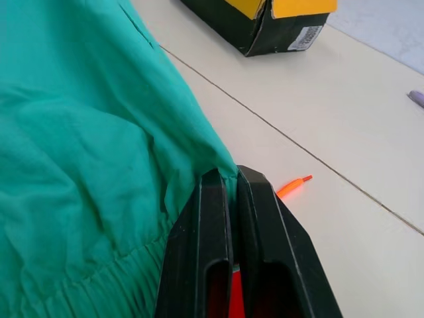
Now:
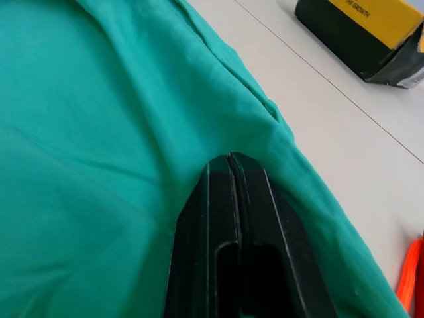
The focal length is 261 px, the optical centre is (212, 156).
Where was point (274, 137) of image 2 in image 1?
moved
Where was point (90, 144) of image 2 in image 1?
out of view
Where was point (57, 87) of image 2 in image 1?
out of view
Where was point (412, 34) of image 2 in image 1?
[264, 2]
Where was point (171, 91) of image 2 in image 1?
out of view
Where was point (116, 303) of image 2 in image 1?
out of view
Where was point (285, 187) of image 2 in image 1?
moved
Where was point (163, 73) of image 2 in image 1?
out of view
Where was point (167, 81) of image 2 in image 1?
out of view
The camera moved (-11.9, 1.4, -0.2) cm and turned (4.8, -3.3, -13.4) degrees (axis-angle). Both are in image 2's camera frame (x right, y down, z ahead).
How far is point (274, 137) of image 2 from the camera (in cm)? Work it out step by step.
Match in image 1: it moved, so can't triangulate
Depth ~ 8.9 cm
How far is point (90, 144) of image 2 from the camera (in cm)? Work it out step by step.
Match in image 1: out of view, so can't triangulate
Depth ~ 9.4 cm
